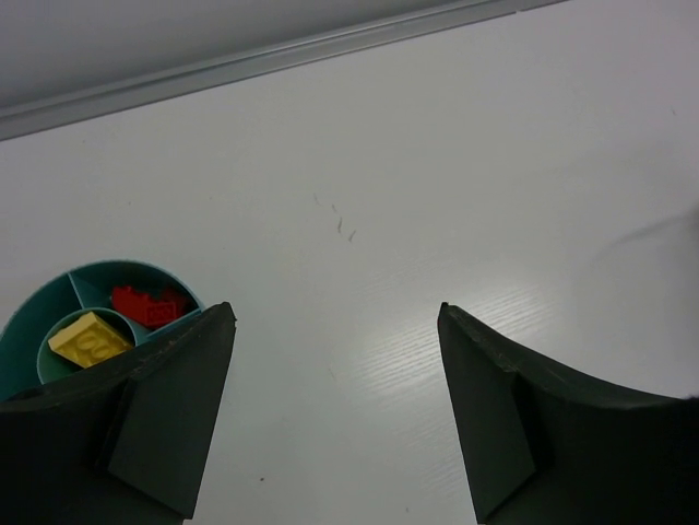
Which side border of the image, left or right, has less space between it and the yellow lego located at [89, 341]? -> left
In the camera image, does the yellow lego located at [89, 341] fail to be on the gripper's left? -> no
